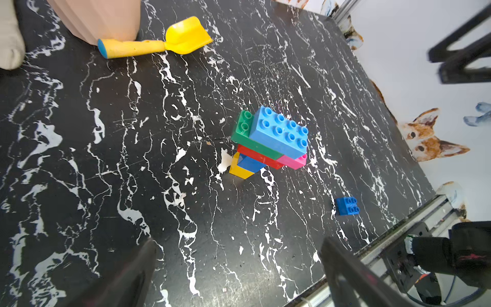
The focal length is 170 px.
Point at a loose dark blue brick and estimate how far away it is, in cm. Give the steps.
Position in the image: (346, 205)
Opposite edges: (336, 206), (357, 205)
Apparent span = √((357 − 336)² + (206 − 205)²) = 21 px
True span ≈ 4.2 cm
Depth = focal length × true span / apparent span = 170 × 4.2 / 21 = 34.0 cm
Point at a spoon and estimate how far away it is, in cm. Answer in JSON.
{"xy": [185, 37], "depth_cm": 35.0}
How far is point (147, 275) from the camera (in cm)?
8.6
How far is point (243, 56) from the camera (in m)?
0.41
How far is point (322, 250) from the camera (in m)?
0.10
